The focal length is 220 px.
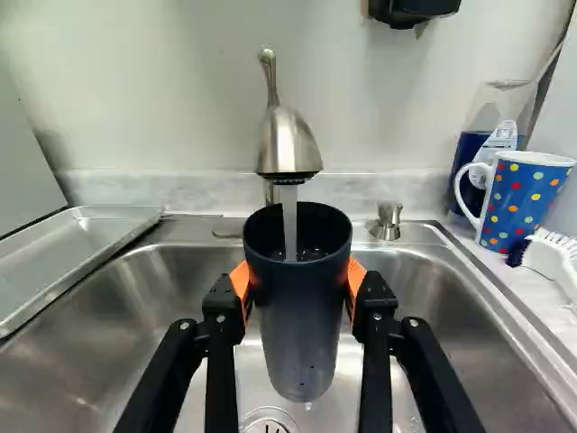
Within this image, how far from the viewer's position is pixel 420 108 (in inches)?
15.55

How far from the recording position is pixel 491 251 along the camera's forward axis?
341mm

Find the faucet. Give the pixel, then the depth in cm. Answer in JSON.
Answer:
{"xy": [287, 145], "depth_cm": 14.9}

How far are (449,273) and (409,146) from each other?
0.832ft

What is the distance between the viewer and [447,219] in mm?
436

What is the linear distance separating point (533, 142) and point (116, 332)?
0.721m

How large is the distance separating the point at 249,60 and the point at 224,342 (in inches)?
17.47

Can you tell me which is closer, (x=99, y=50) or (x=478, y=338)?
(x=478, y=338)

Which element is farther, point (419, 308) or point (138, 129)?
point (138, 129)

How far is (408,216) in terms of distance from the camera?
456mm

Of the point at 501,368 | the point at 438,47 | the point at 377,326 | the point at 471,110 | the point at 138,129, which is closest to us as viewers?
the point at 377,326

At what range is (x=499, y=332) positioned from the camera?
0.750 ft

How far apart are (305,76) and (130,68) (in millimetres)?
328

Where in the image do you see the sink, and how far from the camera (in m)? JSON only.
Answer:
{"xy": [117, 299], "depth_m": 0.357}

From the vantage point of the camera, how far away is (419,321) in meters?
0.123

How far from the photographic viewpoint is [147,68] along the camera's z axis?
39.4 centimetres

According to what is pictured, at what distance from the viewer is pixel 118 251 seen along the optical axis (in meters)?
0.362

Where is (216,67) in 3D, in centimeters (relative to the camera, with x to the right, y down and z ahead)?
(-14.5, -28.5, 38.7)

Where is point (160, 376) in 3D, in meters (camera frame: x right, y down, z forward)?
(-0.060, 0.067, 0.094)
